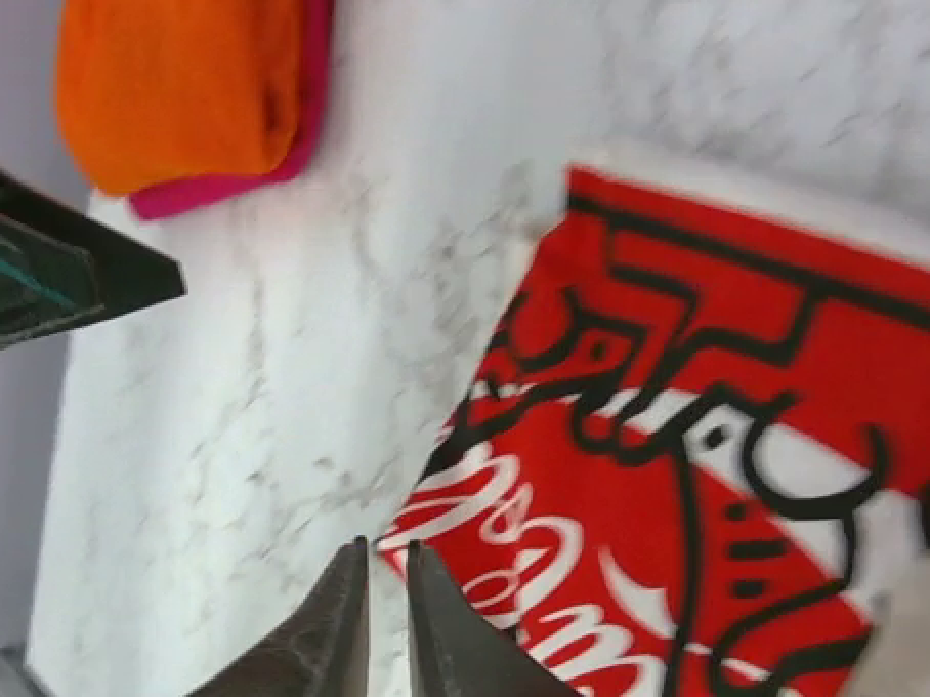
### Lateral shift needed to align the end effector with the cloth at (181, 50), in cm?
Should be 11.4cm to the left.

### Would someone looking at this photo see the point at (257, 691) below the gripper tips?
Yes.

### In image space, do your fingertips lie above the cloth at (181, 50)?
No.

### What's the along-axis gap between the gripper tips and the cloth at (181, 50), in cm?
That'd be 37.0cm.

